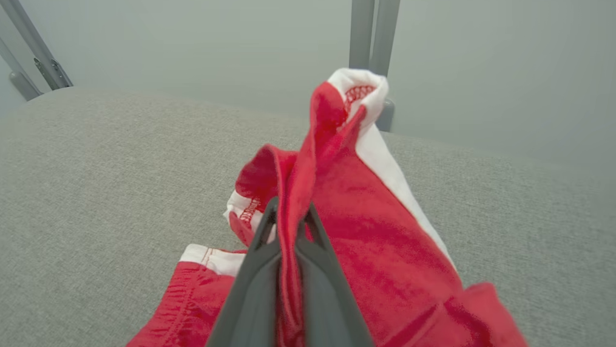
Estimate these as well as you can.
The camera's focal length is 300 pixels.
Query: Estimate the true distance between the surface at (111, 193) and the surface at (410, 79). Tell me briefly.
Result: Close to 51.9 cm.
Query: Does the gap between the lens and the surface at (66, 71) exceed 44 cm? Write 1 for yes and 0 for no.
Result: 1
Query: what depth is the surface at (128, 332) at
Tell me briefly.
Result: Depth: 19.0 cm.
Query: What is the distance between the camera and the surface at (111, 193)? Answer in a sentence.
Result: The surface at (111, 193) sits about 28.0 cm away.
